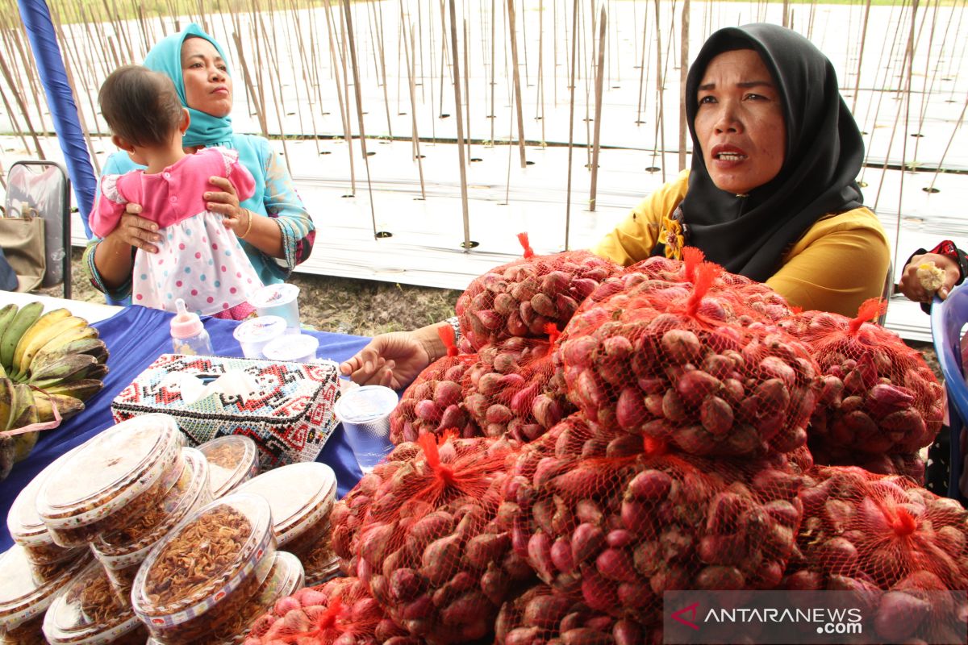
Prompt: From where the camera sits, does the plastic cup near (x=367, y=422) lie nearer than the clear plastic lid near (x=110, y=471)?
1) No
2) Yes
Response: 1

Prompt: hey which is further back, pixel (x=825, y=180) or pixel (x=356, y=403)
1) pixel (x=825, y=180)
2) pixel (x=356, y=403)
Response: 1

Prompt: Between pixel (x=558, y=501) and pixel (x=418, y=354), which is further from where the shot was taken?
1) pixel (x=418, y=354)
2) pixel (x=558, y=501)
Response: 1

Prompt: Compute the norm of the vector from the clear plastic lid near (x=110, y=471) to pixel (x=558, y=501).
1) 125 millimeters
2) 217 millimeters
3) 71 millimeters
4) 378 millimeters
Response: 4

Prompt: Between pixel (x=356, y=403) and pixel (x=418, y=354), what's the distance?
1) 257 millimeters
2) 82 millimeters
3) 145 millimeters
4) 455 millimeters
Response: 3

